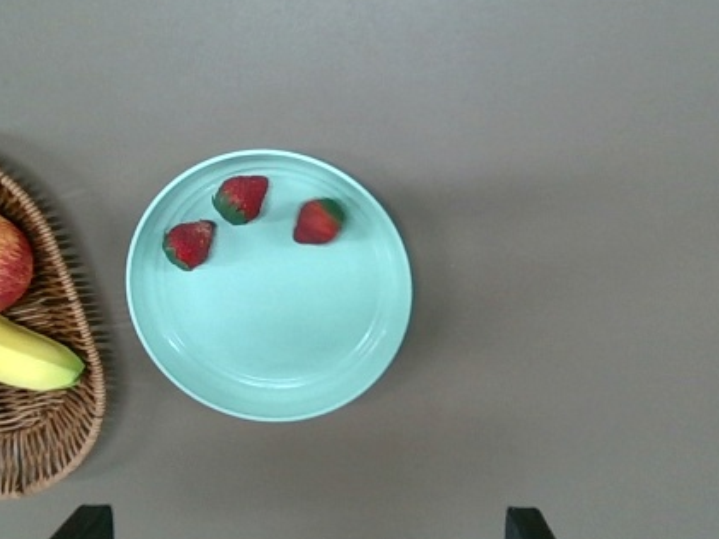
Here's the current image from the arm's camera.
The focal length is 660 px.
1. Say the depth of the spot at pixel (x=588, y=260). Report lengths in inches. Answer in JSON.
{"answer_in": 18.6}
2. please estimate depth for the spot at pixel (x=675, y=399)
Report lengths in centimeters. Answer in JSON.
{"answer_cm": 50.2}
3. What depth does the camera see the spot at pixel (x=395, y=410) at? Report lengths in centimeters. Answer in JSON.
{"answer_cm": 50.8}
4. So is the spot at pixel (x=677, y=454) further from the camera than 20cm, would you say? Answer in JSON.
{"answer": true}
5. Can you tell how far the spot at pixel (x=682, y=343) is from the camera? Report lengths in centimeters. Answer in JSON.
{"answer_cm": 48.9}
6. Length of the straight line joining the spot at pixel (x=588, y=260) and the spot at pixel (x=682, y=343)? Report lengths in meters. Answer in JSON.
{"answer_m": 0.099}
